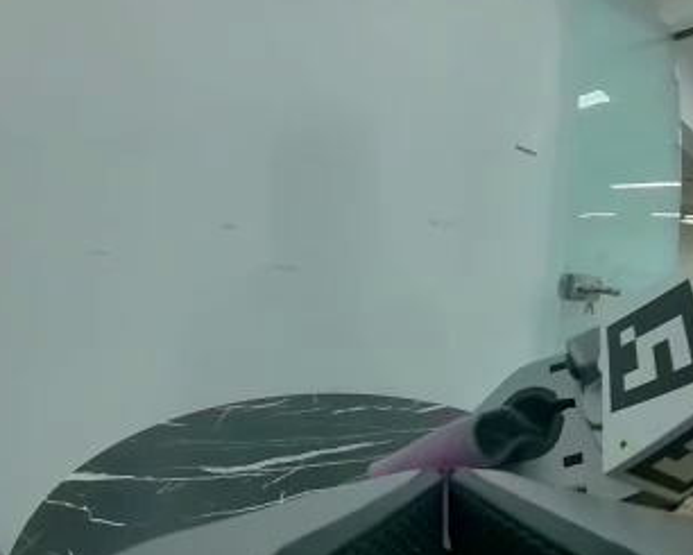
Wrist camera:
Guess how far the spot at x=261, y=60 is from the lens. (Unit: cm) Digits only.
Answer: 72.6
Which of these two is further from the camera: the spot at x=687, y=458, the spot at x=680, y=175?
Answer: spot at x=680, y=175
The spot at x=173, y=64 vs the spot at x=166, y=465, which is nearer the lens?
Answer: spot at x=166, y=465
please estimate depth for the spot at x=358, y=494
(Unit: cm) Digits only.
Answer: 8.4
